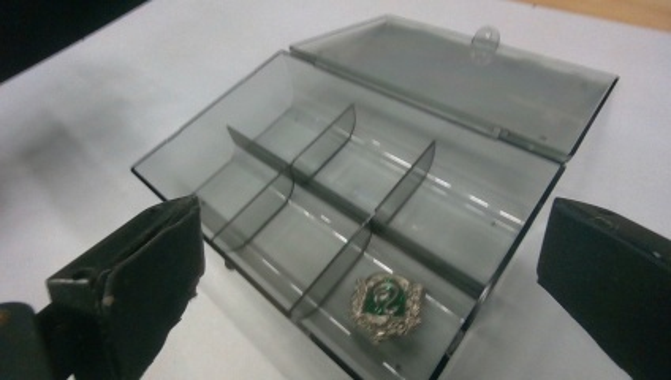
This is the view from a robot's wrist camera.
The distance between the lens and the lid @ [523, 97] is 23.1 cm.
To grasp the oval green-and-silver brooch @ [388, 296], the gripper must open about 3.2 cm.
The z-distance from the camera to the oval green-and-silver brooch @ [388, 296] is 16.3 cm.
